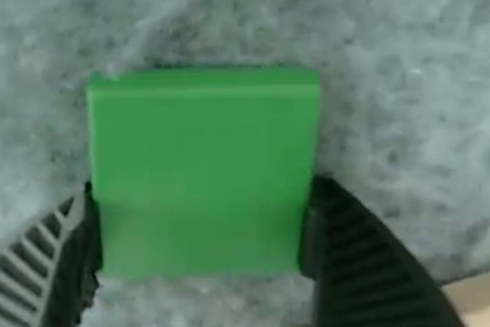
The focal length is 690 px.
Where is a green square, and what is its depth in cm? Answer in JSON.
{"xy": [201, 155], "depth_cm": 10.8}
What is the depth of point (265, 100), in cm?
10.3
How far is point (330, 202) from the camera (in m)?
0.11
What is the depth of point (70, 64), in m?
0.11
